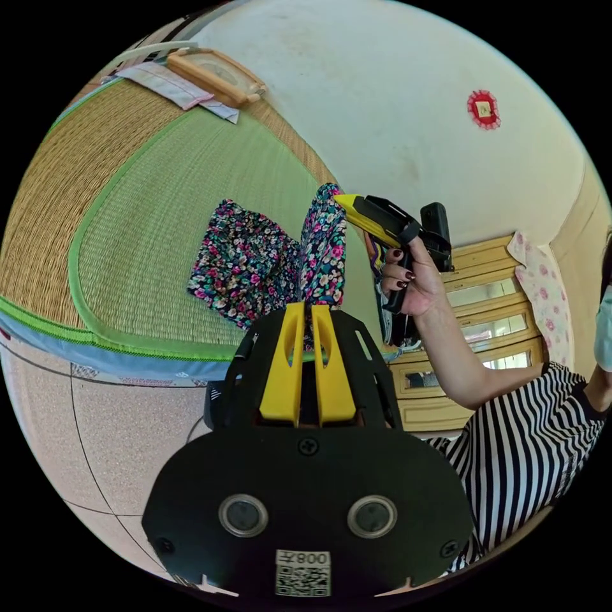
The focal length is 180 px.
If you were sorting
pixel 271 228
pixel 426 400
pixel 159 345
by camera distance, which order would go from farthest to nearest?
1. pixel 426 400
2. pixel 271 228
3. pixel 159 345

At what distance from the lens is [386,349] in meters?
1.01

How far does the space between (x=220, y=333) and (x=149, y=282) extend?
0.381 ft

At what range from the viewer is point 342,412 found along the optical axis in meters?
0.06

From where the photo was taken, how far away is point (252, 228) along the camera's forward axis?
28.5 cm

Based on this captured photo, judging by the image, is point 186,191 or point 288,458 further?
point 186,191

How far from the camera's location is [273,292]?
0.30 meters

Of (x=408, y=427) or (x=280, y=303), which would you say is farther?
(x=408, y=427)

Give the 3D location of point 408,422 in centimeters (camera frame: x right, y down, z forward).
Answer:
(95.0, 106.4, 137.4)

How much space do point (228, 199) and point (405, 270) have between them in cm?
29.6

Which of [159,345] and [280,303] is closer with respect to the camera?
[159,345]

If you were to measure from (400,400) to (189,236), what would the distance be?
1.88m

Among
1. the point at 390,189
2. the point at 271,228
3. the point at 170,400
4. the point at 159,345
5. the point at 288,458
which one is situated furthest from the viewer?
the point at 390,189

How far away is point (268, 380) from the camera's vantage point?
7.3 cm

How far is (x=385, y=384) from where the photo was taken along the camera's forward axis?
72mm

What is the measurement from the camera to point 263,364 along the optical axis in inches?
3.13

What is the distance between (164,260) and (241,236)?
129 mm

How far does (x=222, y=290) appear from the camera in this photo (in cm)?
21.9

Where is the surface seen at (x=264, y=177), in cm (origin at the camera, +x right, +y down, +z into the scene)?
(-11.3, -33.8, 37.3)

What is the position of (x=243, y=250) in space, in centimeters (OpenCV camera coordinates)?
(-10.5, -9.7, 26.5)

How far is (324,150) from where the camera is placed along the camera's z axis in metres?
0.67

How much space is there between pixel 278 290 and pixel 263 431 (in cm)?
27.8

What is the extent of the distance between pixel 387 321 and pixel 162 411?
119.0cm
